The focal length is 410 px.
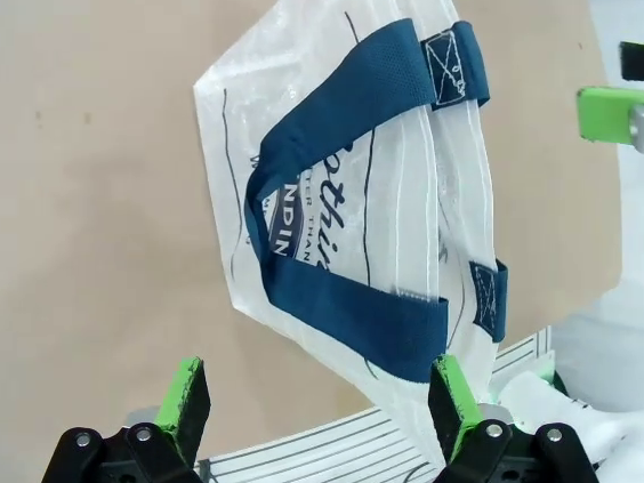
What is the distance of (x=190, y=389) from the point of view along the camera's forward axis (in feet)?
0.39

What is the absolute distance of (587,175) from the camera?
65.7 centimetres

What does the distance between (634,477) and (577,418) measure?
0.18 meters

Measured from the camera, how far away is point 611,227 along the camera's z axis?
2.325 feet

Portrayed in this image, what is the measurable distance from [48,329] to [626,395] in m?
1.10

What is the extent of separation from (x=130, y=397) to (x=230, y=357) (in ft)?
0.42

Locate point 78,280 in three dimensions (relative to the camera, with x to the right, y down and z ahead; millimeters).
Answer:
(-263, 42, 394)

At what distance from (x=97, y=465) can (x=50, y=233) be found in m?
0.39

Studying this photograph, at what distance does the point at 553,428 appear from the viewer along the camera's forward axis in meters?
0.09

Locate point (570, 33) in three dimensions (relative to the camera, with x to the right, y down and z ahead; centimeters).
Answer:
(47.4, -39.6, 62.1)

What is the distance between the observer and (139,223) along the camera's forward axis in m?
0.42

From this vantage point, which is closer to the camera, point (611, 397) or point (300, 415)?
point (300, 415)

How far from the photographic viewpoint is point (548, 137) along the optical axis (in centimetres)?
60.3

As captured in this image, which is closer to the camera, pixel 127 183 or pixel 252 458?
pixel 127 183

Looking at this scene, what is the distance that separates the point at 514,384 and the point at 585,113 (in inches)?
32.02

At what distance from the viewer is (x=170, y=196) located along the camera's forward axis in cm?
42.7

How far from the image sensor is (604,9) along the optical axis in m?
0.62

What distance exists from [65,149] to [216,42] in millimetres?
209

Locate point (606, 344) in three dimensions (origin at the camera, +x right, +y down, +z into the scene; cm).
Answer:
(65.8, 23.6, 77.9)

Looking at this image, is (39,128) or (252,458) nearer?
(39,128)

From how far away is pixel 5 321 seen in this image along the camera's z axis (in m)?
0.36
